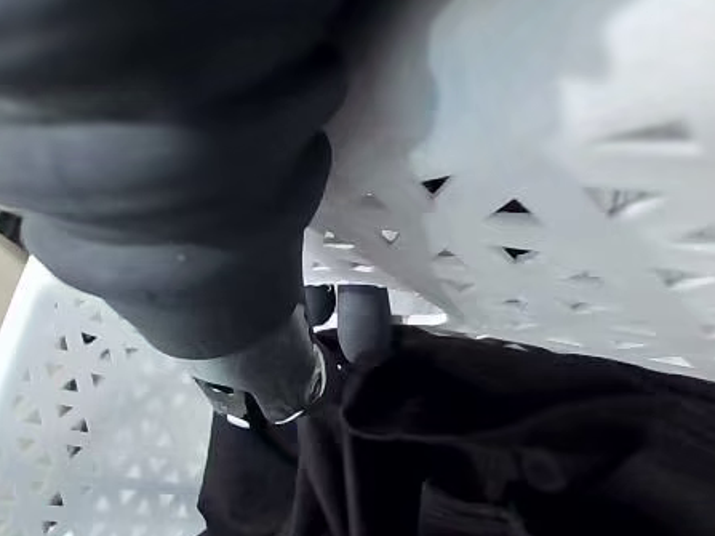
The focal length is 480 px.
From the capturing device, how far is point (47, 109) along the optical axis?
46 millimetres

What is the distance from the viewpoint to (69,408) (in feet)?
0.647

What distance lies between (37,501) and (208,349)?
16.9 centimetres

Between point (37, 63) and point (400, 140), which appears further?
point (400, 140)

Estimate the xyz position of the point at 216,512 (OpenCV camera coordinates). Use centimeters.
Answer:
(-5.2, 9.1, 17.9)

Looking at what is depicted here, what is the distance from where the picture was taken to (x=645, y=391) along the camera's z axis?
13.4 cm

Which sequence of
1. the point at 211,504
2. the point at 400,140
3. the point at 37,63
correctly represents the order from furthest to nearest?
the point at 211,504
the point at 400,140
the point at 37,63

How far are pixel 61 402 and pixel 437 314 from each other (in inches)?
6.29

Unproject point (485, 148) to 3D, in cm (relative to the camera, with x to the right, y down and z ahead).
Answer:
(1.7, -1.6, 6.3)

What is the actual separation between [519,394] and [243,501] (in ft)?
0.346

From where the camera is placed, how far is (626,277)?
78mm

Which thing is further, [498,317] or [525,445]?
[525,445]

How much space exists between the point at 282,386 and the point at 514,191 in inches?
2.30

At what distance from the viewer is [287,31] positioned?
48mm

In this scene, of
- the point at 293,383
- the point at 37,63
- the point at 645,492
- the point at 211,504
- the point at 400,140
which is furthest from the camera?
the point at 211,504

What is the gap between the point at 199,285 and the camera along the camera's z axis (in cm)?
6.6

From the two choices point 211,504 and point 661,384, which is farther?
point 211,504

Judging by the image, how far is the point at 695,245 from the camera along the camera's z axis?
6.6 centimetres

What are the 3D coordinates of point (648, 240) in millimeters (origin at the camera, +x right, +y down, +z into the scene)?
(41, -4, 68)

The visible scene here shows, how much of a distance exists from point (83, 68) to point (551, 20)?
4.2 centimetres

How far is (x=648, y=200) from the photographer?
6.1 centimetres

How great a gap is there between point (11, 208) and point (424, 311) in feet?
0.322

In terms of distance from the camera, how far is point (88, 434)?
0.665ft
